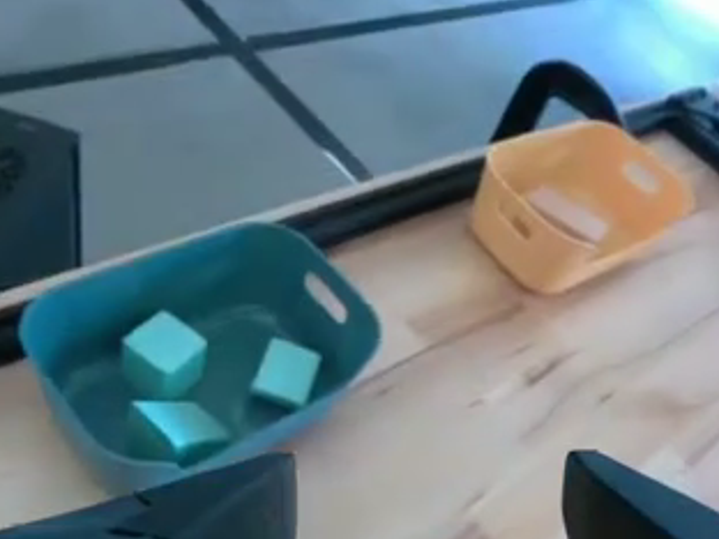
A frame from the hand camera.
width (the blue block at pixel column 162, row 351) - 1.6 inches
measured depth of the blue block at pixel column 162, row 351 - 14.4 inches
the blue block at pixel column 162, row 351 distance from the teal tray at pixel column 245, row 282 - 2.9 inches
